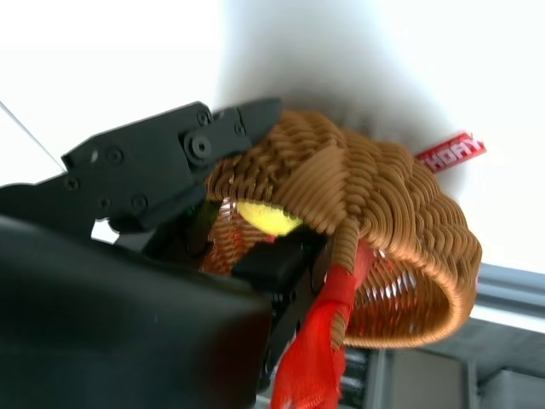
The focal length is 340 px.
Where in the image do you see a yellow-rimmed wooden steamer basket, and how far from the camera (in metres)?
Not visible
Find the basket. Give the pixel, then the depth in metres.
(x=400, y=214), 0.141 m
